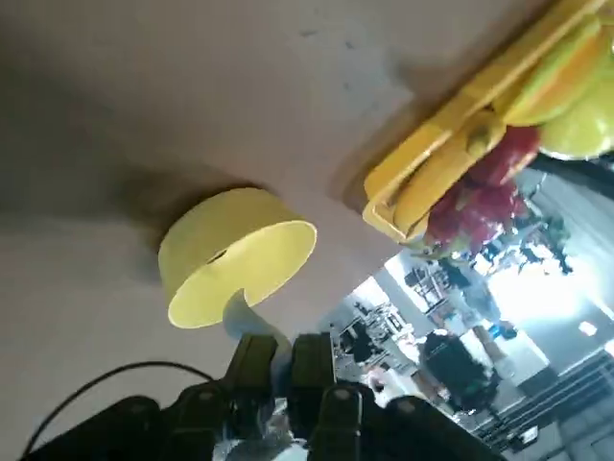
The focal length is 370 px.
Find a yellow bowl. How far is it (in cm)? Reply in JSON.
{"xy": [240, 254], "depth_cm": 31.9}
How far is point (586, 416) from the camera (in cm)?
494.7
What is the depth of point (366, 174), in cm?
36.5
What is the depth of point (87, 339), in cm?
29.5
